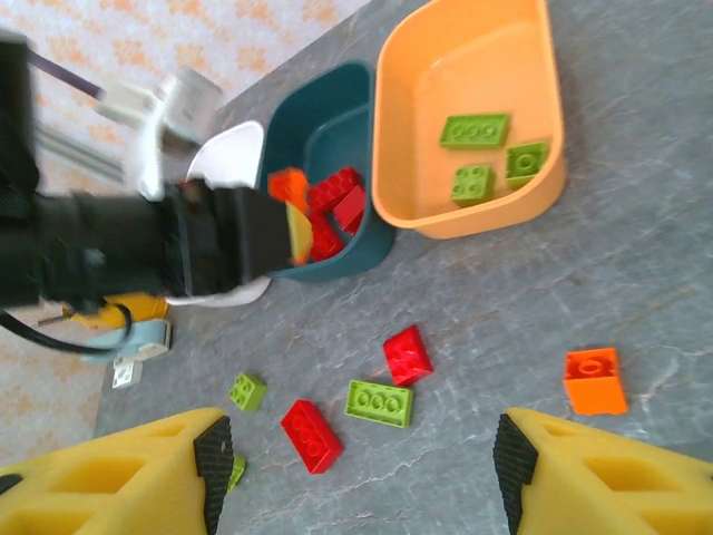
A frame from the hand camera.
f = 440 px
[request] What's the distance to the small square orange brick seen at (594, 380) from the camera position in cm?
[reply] About 28 centimeters
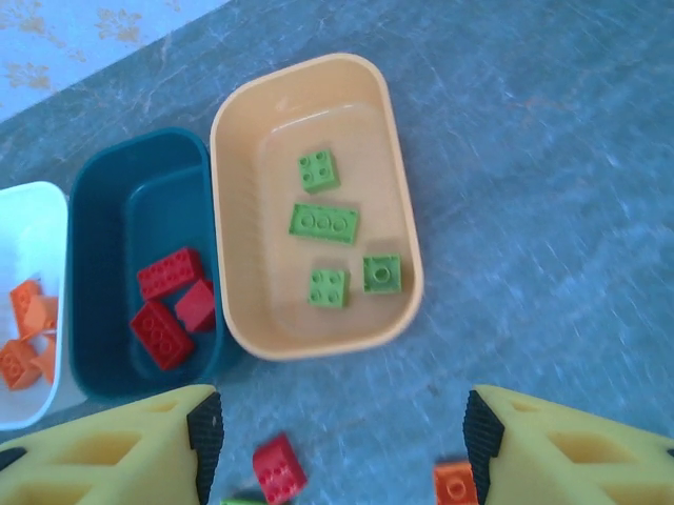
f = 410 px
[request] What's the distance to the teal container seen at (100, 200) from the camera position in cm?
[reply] About 43 centimeters
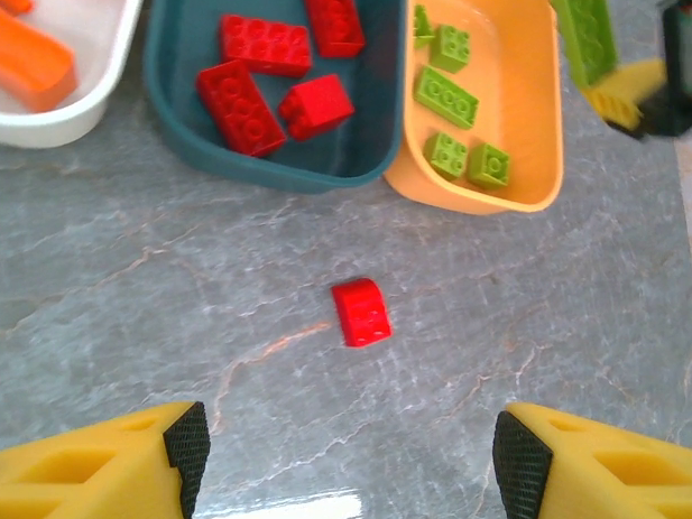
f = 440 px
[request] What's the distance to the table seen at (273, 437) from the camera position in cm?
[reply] About 30 centimeters
